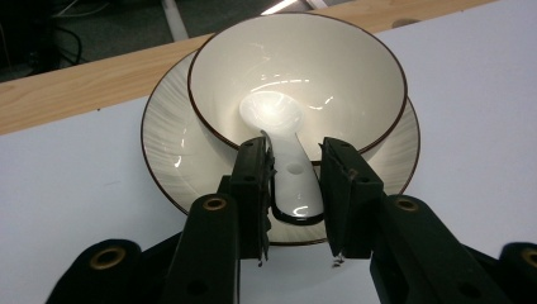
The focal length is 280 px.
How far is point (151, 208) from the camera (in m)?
0.18
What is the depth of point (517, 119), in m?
0.22
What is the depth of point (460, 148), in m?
0.21
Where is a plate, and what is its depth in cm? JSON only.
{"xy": [189, 158], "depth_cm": 18.5}
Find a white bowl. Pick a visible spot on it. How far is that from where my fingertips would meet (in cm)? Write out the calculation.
Where the fingertips would meet: at (292, 170), depth ≈ 11.4 cm
White bowl: at (304, 56), depth ≈ 18.5 cm
Forward = object depth − fingertip depth = 18.5 − 11.4 = 7.1 cm
Right of the fingertips ≈ 1.5 cm
Down from the fingertips ≈ -7.2 cm
Distance = √(forward² + right² + down²) = √(7.1² + 1.5² + (-7.2)²) = 10.2 cm
